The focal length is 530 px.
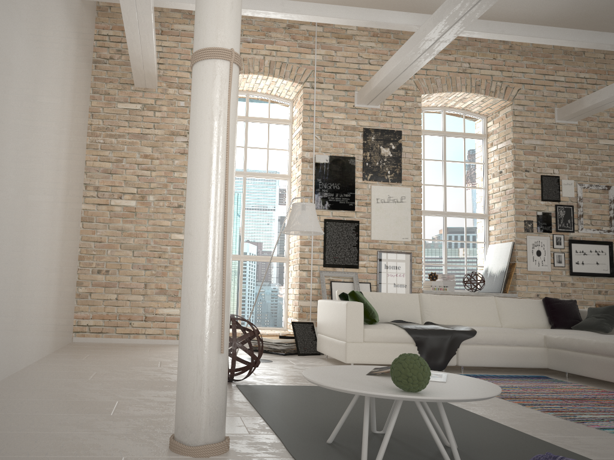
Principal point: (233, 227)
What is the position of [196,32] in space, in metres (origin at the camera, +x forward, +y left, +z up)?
(2.68, 0.18, 0.98)

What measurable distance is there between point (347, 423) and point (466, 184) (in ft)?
21.7

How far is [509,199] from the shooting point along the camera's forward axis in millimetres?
8012

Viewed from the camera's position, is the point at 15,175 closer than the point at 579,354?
Yes

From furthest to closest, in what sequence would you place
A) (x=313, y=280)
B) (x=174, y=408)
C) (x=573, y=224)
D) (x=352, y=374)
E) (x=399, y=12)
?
(x=573, y=224)
(x=313, y=280)
(x=399, y=12)
(x=174, y=408)
(x=352, y=374)

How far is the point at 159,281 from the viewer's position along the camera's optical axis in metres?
7.16

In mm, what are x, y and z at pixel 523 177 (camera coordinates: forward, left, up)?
(7961, -4316, 741)

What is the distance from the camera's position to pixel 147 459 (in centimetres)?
230

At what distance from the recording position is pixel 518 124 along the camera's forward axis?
8.03 meters

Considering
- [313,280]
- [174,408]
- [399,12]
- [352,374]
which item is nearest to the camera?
[352,374]

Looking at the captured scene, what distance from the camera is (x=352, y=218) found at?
7576mm

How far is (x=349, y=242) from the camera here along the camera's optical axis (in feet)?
24.6

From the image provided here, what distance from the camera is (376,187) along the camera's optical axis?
7635mm

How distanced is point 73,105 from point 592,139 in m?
7.59

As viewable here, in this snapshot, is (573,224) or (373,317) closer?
(373,317)

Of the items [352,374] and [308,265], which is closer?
[352,374]

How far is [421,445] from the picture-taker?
8.68 ft

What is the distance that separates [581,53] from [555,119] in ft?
3.94

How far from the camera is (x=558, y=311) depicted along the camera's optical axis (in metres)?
6.20

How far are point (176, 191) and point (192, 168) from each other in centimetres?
478

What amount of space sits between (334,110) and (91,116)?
3427 millimetres

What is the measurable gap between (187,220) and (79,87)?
4628mm

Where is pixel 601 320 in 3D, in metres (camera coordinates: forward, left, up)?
(5.73, -3.94, -1.00)
